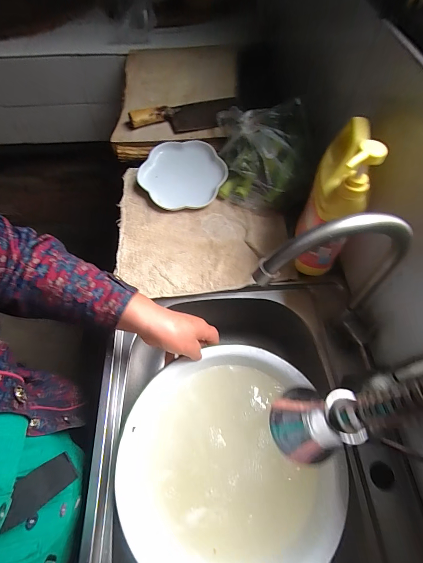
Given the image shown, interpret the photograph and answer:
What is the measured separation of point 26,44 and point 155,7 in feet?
1.475

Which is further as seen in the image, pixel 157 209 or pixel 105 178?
pixel 105 178

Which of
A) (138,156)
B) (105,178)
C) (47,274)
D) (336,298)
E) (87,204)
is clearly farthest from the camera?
(87,204)

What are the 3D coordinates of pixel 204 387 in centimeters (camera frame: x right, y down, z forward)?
(-1.0, 16.6, 45.6)

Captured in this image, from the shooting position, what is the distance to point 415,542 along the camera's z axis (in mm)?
347

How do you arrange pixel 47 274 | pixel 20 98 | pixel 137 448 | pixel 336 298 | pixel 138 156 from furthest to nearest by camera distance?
pixel 20 98 → pixel 138 156 → pixel 336 298 → pixel 137 448 → pixel 47 274

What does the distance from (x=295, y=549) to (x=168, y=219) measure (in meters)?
0.553

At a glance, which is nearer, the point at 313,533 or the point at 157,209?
the point at 313,533

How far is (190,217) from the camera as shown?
1.998 ft

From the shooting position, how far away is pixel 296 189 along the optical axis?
0.566 metres

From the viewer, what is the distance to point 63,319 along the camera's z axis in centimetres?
40.7

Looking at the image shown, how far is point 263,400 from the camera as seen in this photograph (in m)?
0.443

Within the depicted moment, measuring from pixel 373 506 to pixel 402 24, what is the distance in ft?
2.187

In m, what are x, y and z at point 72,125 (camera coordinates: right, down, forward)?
(-0.554, -0.624, 1.165)

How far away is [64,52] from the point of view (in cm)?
95.5

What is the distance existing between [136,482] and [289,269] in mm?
400

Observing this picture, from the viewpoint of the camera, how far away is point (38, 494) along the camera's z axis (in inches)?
10.45

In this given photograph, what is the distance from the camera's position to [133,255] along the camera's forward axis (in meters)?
0.556

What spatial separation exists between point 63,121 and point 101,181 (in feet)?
0.980

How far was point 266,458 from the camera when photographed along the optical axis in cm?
40.9

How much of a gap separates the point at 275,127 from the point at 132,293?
0.450m

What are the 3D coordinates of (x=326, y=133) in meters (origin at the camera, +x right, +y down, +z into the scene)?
(0.210, -0.270, 0.526)

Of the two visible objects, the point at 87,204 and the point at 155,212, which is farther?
the point at 87,204
